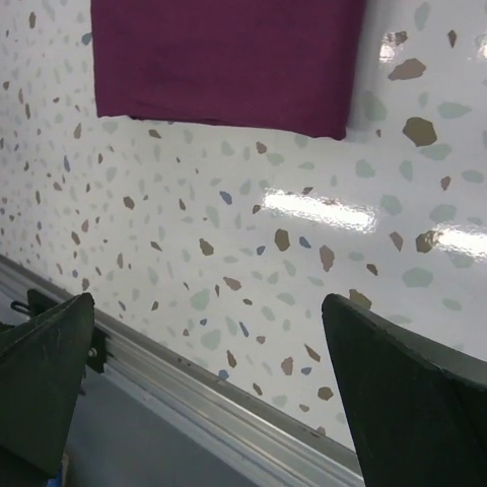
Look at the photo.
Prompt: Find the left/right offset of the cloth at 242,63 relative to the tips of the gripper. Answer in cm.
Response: right by 2.3 cm

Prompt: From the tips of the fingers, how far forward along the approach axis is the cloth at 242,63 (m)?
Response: 0.199 m

